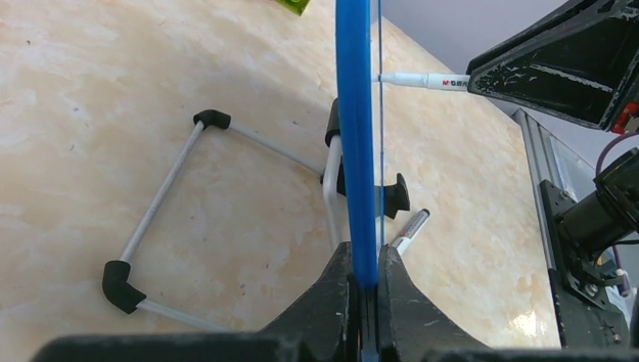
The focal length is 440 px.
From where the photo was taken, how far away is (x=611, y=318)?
444 mm

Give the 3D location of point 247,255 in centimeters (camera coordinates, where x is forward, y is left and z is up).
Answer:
(26.5, 4.2, -4.4)

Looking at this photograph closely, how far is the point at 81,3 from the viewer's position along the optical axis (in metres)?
0.332

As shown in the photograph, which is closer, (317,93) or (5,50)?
(5,50)

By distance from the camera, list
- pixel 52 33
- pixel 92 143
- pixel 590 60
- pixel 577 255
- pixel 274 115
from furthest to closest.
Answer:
pixel 577 255 > pixel 274 115 > pixel 52 33 > pixel 92 143 > pixel 590 60

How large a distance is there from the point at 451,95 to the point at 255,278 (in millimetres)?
455

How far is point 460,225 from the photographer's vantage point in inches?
16.16

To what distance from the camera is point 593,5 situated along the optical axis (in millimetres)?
221

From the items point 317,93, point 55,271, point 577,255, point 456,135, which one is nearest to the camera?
point 55,271

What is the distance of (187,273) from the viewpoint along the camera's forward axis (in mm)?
239

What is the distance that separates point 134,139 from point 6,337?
5.08 inches

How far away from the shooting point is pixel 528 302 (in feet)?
1.269

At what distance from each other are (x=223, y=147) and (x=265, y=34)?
177 mm

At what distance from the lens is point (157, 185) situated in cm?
26.5

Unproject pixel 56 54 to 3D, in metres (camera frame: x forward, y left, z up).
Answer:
(0.290, 0.159, 0.077)

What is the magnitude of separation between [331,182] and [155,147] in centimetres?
12.2

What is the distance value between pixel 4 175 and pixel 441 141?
404 millimetres

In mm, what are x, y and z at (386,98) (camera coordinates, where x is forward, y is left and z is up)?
(497, -77, 92)

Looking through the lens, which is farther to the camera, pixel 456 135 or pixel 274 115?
pixel 456 135

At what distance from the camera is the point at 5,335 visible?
0.183 metres

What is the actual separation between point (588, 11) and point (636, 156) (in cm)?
27.7

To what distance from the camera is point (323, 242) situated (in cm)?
30.3

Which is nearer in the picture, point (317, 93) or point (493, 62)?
point (493, 62)
